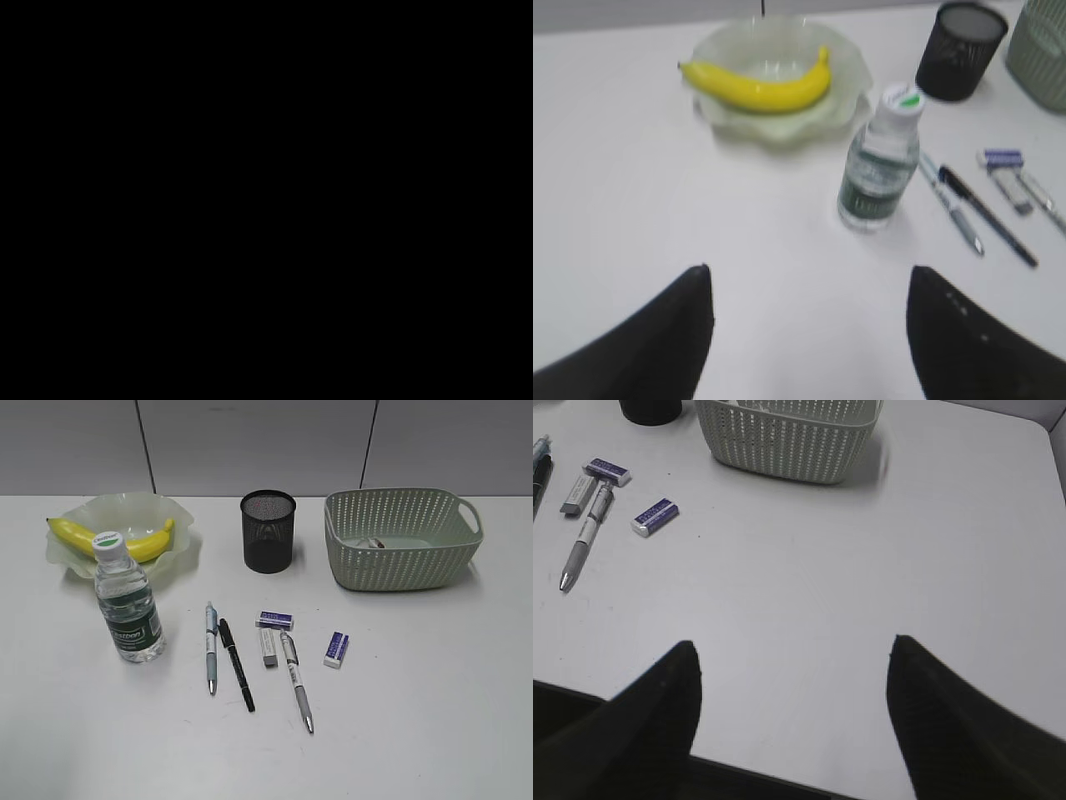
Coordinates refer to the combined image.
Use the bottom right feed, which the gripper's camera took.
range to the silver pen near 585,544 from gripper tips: 14.2 inches
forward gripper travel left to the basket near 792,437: 14.3 inches
